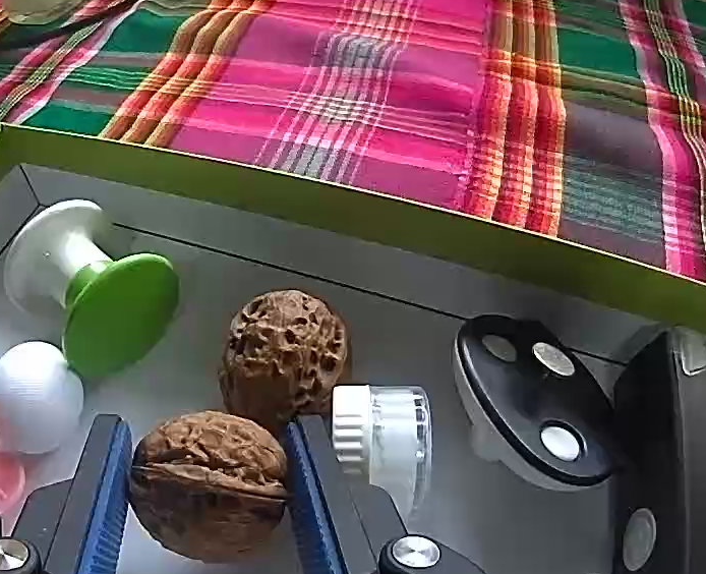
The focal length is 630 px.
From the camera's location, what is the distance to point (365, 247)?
0.150m

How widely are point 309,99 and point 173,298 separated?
0.103 metres

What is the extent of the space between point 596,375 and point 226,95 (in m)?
0.157

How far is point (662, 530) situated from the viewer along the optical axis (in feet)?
0.338

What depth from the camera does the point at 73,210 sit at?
0.140m

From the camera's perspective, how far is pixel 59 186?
0.172m

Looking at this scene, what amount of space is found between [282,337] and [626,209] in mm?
124

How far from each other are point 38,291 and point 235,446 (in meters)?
0.069

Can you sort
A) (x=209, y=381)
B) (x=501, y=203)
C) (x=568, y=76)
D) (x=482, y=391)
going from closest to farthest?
1. (x=482, y=391)
2. (x=209, y=381)
3. (x=501, y=203)
4. (x=568, y=76)

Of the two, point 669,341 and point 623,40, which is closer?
point 669,341

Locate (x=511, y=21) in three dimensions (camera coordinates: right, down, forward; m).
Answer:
(0.076, -0.115, 0.257)

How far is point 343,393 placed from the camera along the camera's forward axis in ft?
0.384

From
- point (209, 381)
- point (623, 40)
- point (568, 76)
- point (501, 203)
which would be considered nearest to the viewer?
point (209, 381)

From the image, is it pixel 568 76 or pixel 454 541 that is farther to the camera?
pixel 568 76

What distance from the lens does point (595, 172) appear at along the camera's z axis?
195mm

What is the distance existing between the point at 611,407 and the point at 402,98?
12.9 centimetres

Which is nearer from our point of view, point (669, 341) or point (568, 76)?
point (669, 341)

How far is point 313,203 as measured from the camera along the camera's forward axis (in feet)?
0.474

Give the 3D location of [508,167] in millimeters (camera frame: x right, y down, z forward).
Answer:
(51, -37, 196)

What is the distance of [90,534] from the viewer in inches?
3.13

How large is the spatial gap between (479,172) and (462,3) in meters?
0.119

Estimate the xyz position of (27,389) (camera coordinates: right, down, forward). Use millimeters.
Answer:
(-69, 23, 121)

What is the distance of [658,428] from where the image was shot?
11.6 centimetres
